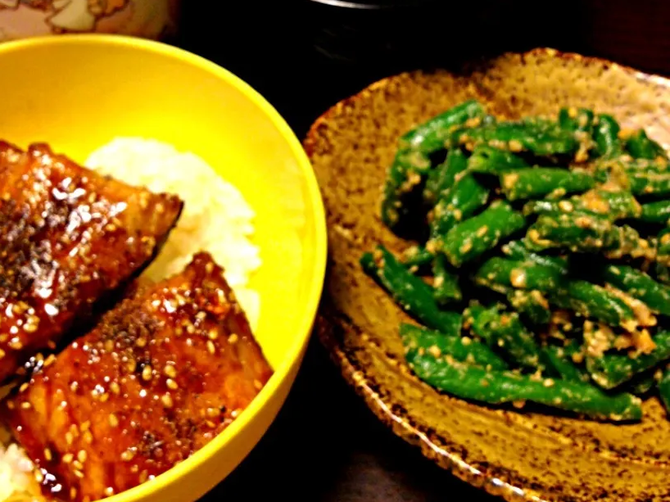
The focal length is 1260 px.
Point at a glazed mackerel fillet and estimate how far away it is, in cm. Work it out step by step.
Location: (138, 388)
Opposite edges: (38, 467), (239, 309)
Size in pixels = √((239 - 38)² + (467 - 309)²) = 256 px
Actual size ≈ 6.3 cm
Depth = focal length × actual size / size in pixels = 1260 × 6.3 / 256 = 31.0 cm
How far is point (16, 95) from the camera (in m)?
0.375
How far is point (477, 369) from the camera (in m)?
0.336
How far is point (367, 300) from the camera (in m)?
0.352
